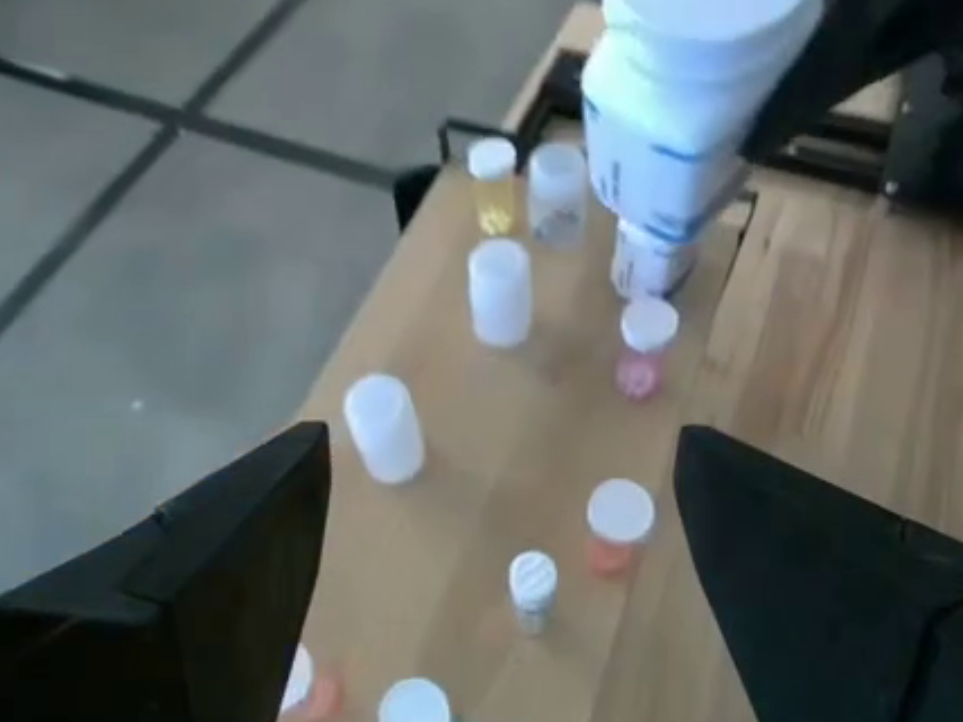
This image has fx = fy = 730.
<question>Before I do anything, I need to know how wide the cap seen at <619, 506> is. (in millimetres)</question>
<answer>26</answer>
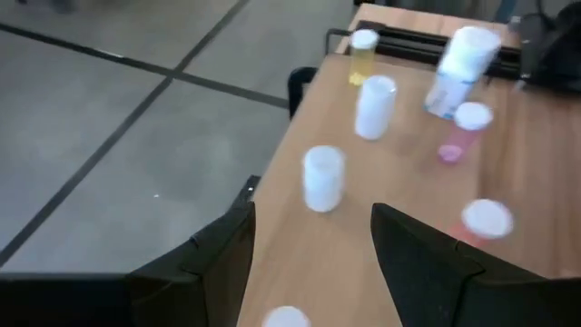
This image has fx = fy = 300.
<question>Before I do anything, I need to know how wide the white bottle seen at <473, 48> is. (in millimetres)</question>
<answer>38</answer>
